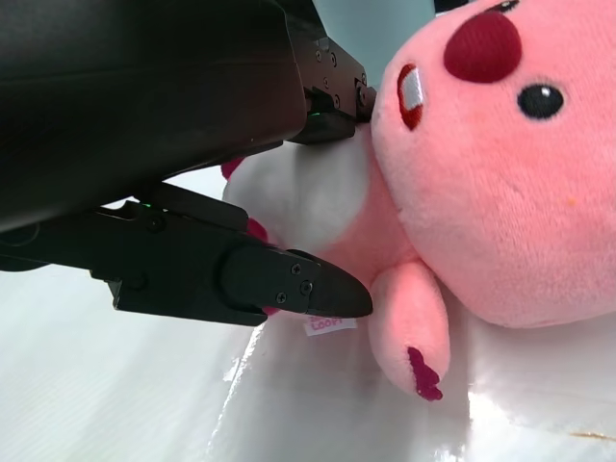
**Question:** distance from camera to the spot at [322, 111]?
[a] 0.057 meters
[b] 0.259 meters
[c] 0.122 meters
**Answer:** [c]

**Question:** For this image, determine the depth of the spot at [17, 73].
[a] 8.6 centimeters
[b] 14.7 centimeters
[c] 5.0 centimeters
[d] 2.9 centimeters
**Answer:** [c]

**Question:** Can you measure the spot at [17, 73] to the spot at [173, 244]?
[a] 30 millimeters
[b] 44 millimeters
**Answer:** [b]

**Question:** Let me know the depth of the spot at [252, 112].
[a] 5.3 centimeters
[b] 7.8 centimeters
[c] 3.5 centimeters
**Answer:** [b]

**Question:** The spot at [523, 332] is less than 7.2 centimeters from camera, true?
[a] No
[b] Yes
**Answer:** [a]

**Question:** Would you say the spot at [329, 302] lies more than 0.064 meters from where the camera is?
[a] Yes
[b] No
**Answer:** [a]

